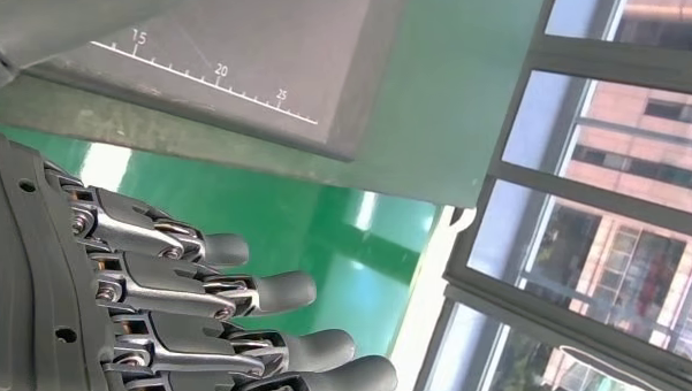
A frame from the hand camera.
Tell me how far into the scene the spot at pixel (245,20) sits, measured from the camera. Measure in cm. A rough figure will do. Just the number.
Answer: 25
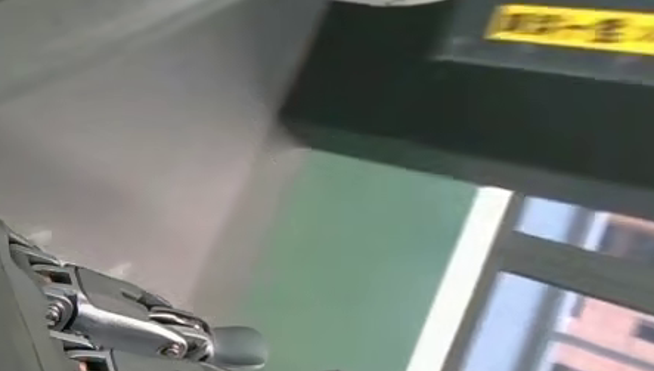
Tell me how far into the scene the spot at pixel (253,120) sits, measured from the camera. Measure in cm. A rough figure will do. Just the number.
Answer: 37
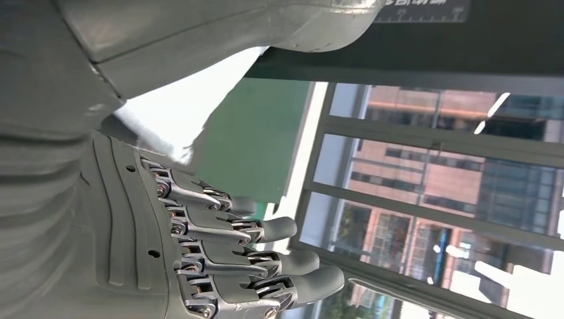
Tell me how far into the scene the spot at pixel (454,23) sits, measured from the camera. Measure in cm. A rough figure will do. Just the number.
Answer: 25
